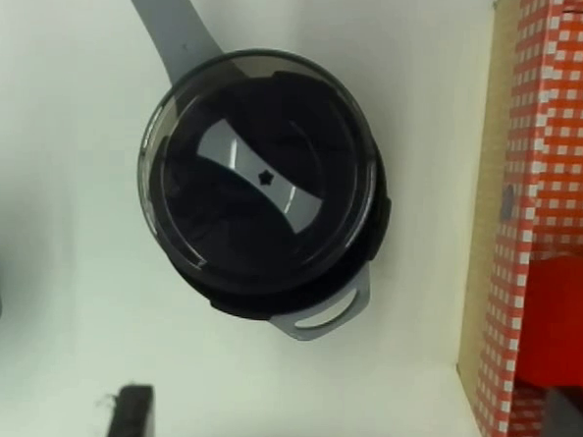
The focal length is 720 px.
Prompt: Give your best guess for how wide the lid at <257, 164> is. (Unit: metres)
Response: That'd be about 0.111 metres.

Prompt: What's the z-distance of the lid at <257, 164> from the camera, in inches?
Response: Around 12.8 inches.

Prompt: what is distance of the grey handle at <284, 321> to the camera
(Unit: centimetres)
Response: I'd say 36.2 centimetres.

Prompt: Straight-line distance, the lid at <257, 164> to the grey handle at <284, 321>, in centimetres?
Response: It comes to 8.2 centimetres.

